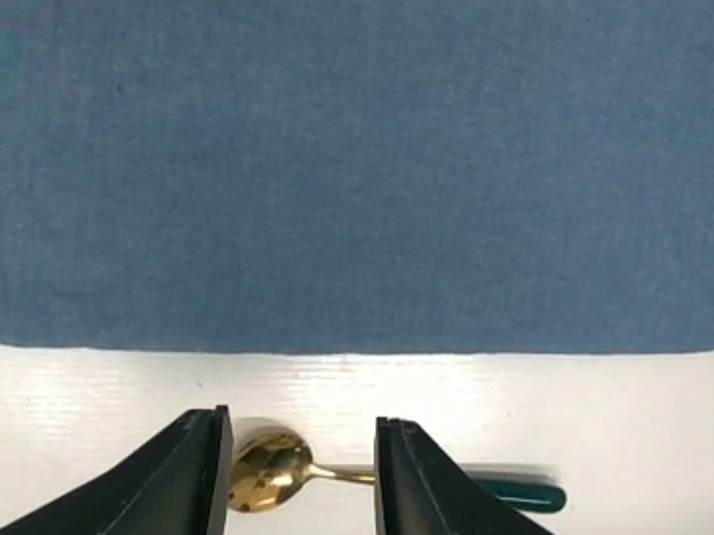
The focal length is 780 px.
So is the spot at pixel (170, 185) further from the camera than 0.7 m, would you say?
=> No.
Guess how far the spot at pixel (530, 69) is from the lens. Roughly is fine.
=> 0.33 m.
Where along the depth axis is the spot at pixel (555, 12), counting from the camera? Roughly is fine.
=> 0.32 m.
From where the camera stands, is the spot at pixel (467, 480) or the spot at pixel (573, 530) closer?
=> The spot at pixel (467, 480).
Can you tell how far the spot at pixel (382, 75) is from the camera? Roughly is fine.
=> 0.30 m.
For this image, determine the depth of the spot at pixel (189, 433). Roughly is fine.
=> 0.13 m.
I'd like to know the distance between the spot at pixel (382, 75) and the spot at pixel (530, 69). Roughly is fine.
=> 0.06 m.
